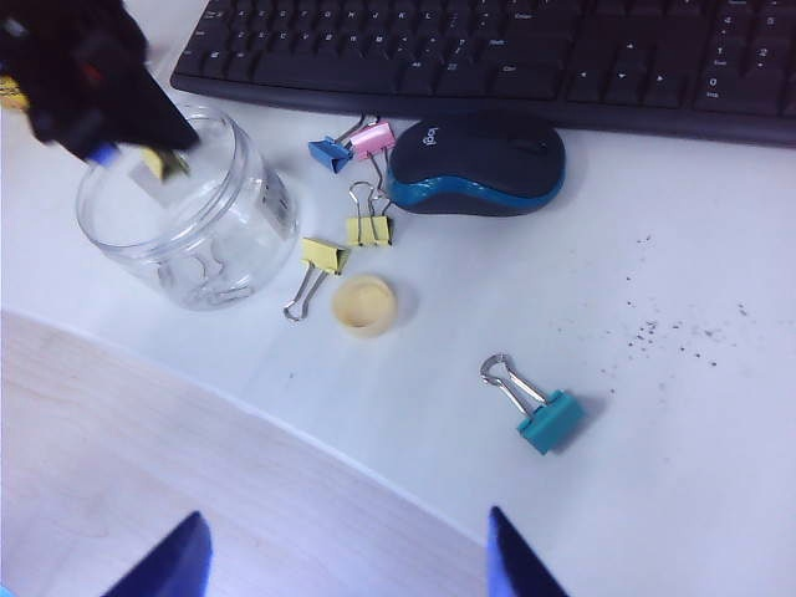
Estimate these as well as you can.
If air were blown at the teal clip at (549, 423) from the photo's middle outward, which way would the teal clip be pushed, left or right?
Right
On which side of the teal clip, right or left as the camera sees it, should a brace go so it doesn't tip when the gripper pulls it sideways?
Left
